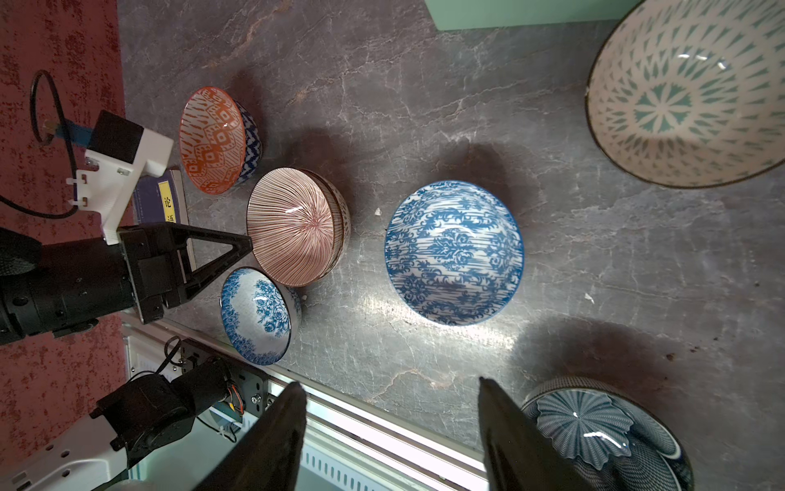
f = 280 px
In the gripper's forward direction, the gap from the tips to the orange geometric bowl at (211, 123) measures 33 cm.
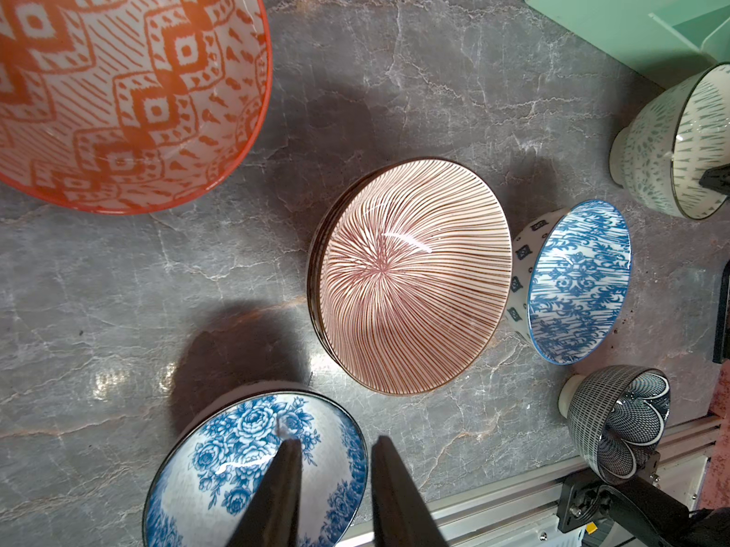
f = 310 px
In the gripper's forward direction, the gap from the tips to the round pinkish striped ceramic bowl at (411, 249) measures 13 cm.
